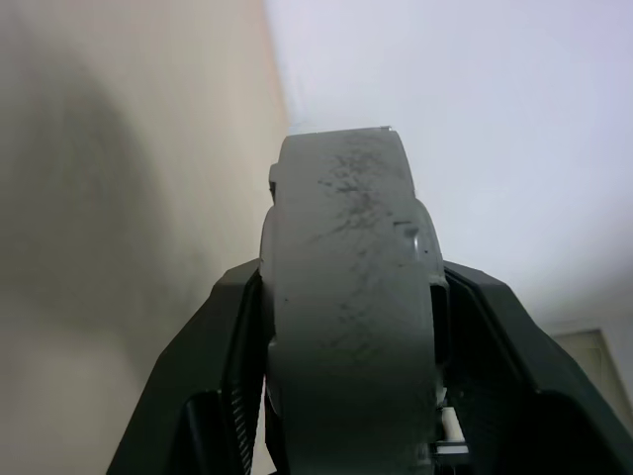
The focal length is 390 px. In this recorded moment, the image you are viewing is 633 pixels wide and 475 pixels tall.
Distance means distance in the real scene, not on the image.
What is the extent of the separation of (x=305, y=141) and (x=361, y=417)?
0.208ft

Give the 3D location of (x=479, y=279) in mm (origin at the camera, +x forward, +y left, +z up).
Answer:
(77, -32, -8)

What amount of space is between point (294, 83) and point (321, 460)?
0.598 metres

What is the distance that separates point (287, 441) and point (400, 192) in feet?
0.175

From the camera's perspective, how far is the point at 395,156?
0.293ft

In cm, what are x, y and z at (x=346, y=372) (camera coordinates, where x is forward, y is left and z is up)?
(6.7, -0.5, -2.3)

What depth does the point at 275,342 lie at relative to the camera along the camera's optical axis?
0.227 ft

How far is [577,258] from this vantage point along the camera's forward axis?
86.4cm

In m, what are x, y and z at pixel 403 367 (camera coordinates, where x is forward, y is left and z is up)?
(0.067, -0.015, -0.022)

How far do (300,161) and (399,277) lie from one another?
0.121 feet

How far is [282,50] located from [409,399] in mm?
583

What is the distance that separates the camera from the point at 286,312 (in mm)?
70

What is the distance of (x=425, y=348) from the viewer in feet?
0.220

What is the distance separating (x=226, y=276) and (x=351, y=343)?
3.3 centimetres

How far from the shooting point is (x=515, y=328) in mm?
65

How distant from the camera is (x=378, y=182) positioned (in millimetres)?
84

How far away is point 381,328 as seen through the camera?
0.223 feet

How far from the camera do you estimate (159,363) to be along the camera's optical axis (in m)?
0.063
